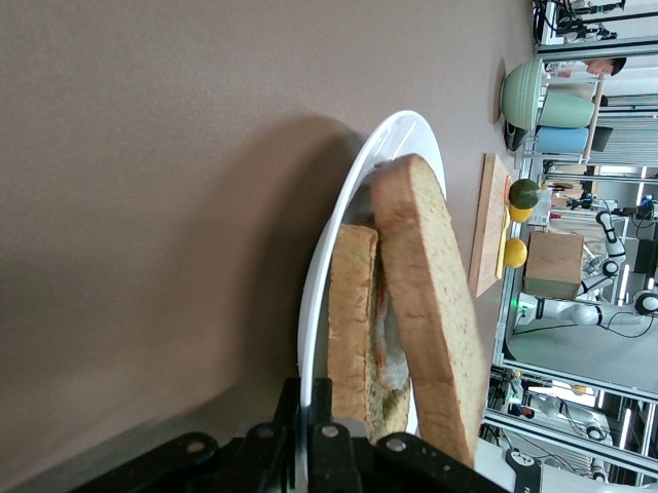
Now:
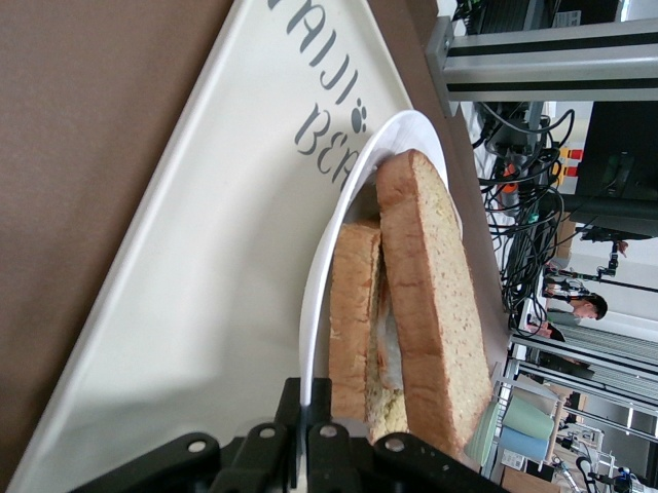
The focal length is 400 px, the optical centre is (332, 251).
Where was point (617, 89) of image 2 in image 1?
out of view
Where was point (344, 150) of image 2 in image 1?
out of view
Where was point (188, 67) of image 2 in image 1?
out of view
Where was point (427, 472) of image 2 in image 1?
on the gripper
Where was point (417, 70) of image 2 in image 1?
out of view
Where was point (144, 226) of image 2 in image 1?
out of view
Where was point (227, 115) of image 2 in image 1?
out of view
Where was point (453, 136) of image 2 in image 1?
out of view
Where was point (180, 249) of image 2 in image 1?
out of view
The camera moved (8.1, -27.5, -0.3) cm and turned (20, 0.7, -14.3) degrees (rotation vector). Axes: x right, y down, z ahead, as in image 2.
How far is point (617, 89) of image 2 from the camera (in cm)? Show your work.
Match in image 1: out of view, so can't triangulate
Depth: about 28.6 cm
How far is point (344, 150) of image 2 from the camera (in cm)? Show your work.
Match in image 1: out of view, so can't triangulate
Depth: about 23.0 cm
